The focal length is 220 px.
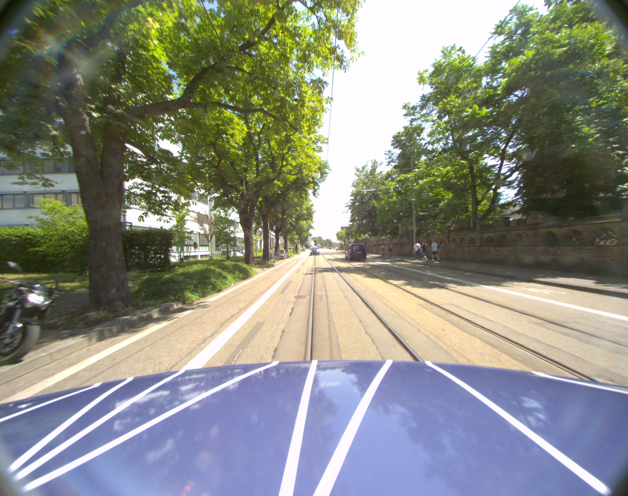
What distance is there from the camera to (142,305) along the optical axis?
6680mm

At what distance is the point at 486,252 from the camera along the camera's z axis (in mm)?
14029

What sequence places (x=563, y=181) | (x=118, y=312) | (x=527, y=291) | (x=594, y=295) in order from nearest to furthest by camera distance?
1. (x=118, y=312)
2. (x=594, y=295)
3. (x=527, y=291)
4. (x=563, y=181)

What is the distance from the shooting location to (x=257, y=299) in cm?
748

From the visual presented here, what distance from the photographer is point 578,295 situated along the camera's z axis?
6931 millimetres

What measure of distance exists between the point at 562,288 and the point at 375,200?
44.4 meters

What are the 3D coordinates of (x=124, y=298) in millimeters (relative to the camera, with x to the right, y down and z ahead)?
(-4825, 1225, 5593)

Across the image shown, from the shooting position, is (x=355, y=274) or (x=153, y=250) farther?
(x=153, y=250)

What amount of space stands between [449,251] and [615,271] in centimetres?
990

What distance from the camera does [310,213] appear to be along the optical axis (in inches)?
1476

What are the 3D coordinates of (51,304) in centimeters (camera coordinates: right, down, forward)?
(-444, 90, 371)

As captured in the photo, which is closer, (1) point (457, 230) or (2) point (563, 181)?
(2) point (563, 181)

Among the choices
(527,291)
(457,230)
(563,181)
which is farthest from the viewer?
(457,230)

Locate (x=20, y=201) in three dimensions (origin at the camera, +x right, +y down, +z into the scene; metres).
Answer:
(-29.34, -4.84, 21.97)

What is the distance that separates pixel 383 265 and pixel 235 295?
561 inches

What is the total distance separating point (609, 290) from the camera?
22.2 feet

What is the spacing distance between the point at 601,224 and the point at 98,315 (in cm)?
1638

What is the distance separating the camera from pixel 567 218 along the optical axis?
1479 cm

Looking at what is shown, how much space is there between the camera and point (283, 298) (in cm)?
732

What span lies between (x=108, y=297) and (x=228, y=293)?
391 cm

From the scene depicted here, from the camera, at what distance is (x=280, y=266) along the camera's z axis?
20.6 m

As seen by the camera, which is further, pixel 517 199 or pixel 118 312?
pixel 517 199

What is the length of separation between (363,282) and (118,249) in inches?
344
